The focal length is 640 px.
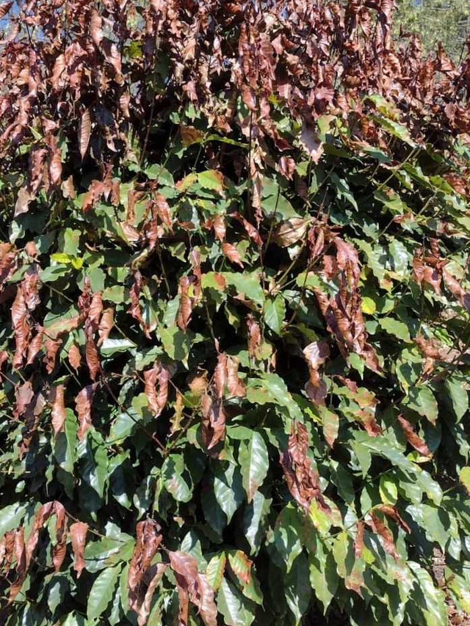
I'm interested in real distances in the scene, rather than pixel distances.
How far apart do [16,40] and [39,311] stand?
88 centimetres

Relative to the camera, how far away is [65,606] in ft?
6.66

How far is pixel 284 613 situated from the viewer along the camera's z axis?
6.56 ft

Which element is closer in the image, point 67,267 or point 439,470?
point 67,267

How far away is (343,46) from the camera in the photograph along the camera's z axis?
2.15 meters

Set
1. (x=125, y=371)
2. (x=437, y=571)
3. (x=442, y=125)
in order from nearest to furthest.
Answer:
1. (x=125, y=371)
2. (x=442, y=125)
3. (x=437, y=571)

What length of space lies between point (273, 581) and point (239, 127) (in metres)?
1.44

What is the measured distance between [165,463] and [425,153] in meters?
1.41

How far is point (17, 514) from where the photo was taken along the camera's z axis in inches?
75.8

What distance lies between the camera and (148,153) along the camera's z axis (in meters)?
2.12

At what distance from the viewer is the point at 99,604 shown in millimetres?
1787

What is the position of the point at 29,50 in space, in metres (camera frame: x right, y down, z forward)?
(-0.63, -0.80, 1.97)

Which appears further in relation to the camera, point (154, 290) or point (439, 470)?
point (439, 470)

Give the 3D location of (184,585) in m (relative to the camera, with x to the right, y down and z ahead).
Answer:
(-0.13, 0.69, 1.56)

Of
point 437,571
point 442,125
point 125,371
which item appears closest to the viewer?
point 125,371

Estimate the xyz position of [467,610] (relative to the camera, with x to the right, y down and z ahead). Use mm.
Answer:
(861, 1102, 2310)

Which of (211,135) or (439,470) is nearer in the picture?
(211,135)

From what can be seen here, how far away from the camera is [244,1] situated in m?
2.01

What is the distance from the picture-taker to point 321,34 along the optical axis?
207 cm

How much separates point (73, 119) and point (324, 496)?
139 centimetres

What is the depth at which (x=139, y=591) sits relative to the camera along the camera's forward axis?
174 centimetres

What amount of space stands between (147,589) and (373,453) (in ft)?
2.76

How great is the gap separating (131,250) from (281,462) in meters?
0.80
